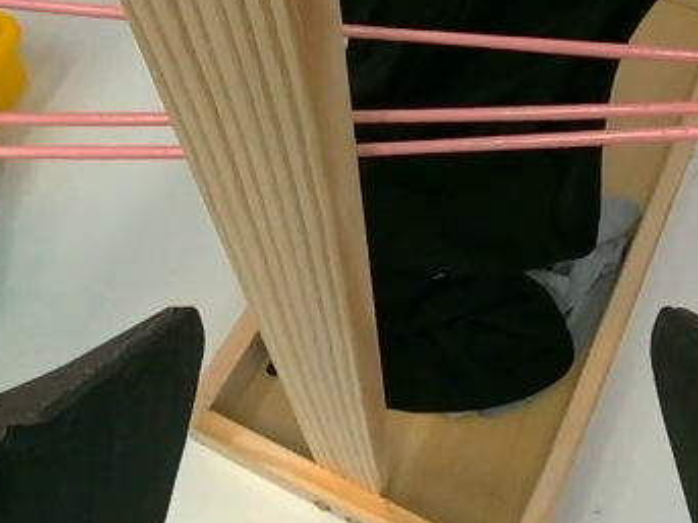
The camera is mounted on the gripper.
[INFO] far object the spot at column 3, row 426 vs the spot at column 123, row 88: spot at column 123, row 88
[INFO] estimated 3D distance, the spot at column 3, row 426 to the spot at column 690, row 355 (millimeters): 99
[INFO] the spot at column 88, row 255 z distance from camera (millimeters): 636
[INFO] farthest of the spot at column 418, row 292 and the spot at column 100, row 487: spot at column 418, row 292
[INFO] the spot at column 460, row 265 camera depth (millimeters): 499
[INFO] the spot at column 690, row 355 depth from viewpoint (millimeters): 125
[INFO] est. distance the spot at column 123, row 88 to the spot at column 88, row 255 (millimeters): 166
